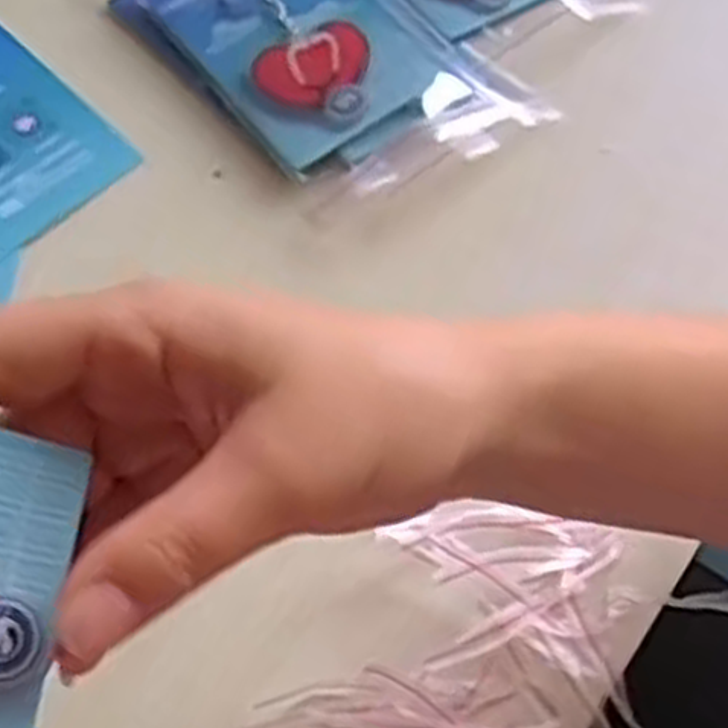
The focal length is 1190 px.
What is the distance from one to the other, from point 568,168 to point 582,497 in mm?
229

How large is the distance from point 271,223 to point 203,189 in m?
0.036

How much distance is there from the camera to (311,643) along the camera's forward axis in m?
0.393

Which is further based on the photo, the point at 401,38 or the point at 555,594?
the point at 401,38

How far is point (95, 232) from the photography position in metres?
0.500

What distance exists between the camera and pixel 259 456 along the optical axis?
24.8 centimetres

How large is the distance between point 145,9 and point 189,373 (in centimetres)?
33.7

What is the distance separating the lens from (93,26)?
1.853ft

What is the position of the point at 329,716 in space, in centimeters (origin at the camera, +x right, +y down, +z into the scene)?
(-1.1, 11.6, 38.0)

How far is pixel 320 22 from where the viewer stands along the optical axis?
533 millimetres

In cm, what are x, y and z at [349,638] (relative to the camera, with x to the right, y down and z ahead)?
(-0.5, 9.3, 39.5)

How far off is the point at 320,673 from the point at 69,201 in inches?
9.17

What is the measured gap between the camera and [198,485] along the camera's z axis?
0.810ft

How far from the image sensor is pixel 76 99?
532mm

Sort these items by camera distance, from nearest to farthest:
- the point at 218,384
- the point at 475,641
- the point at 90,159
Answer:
the point at 218,384 < the point at 475,641 < the point at 90,159

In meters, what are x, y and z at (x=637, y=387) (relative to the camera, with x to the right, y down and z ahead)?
(0.069, 0.006, 0.302)

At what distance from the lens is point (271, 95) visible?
51.5 centimetres

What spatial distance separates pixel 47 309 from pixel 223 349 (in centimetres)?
3.8

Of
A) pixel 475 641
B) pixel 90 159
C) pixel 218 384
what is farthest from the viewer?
pixel 90 159

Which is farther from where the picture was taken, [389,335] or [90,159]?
[90,159]

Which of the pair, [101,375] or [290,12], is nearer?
[101,375]

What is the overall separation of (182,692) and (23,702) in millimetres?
141

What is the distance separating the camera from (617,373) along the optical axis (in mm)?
301
